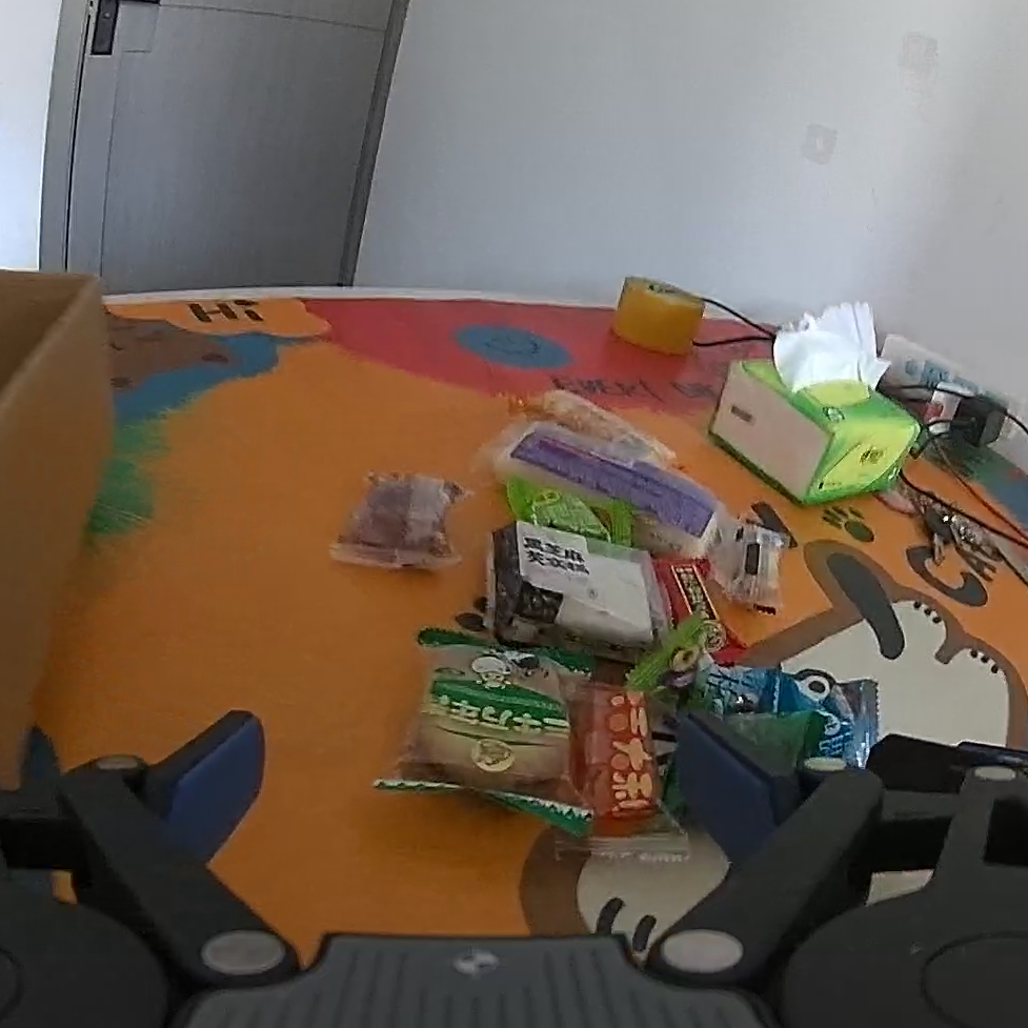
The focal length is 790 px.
For the orange packet located at (619, 762), the width is 1 in.
Of the green pastry packet located at (492, 730) and the green tissue box located at (819, 430), nearest the camera position is the green pastry packet.
The distance separating the yellow tape roll located at (656, 315) and the orange packet located at (619, 762) is roughly 21 in.
